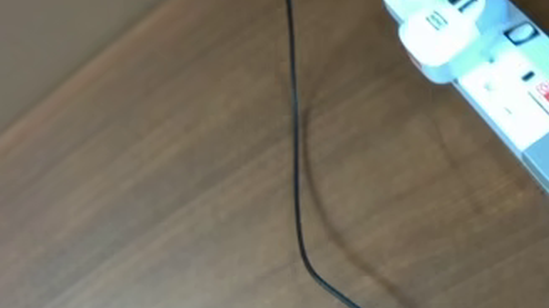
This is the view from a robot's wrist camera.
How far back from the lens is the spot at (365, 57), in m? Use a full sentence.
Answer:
Relative to the camera, the spot at (365, 57) sits at a depth of 0.443 m.
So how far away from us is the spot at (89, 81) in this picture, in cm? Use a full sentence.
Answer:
From the viewpoint of this photo, the spot at (89, 81) is 60.3 cm away.
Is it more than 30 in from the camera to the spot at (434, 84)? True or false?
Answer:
false
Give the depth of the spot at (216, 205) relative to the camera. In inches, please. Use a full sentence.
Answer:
Measured from the camera, the spot at (216, 205) is 18.1 in away.
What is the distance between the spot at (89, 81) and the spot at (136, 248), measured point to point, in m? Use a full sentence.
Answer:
From the spot at (89, 81) to the spot at (136, 248) it is 0.212 m.
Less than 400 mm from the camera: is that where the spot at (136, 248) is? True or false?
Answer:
false
